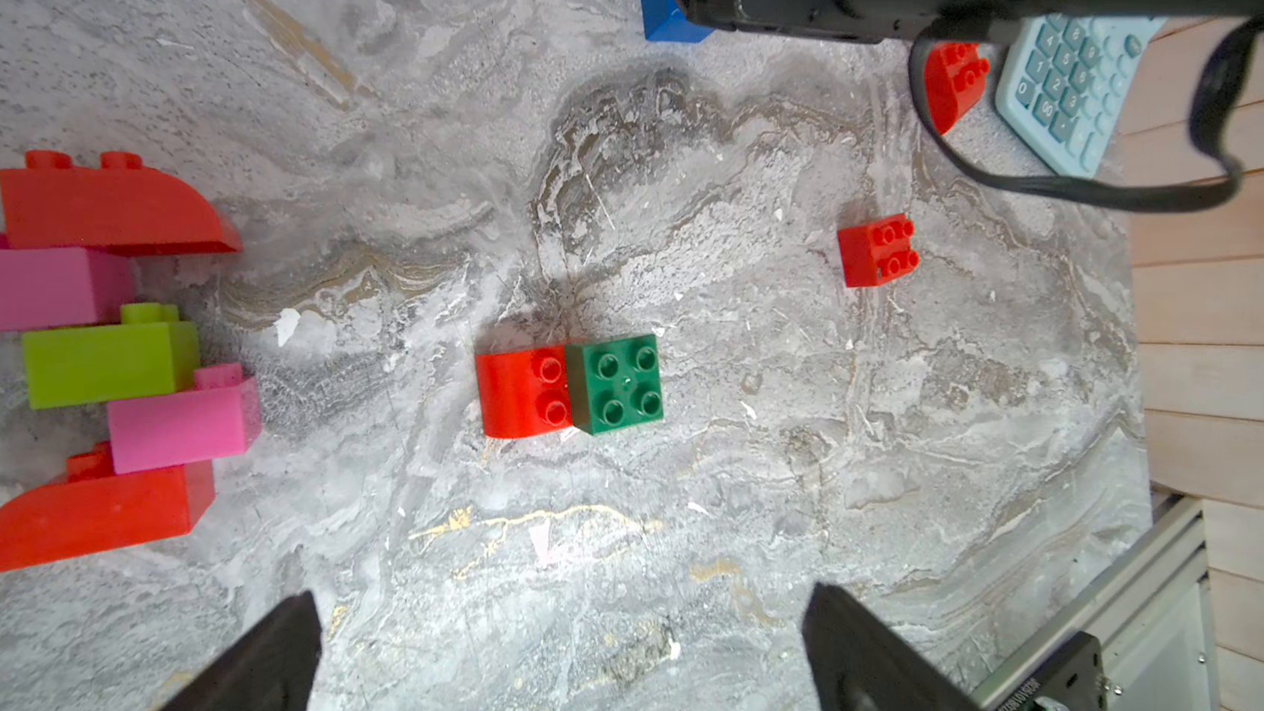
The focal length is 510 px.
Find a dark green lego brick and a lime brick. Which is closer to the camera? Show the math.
Dark green lego brick: at (612, 369), depth ~ 18.7 cm
Lime brick: at (127, 360), depth ~ 14.0 cm
Comparison: 14.0 < 18.7
Closer to the camera: lime brick
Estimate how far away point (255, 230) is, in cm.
17.7
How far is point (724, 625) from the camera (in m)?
0.260
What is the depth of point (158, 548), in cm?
16.8
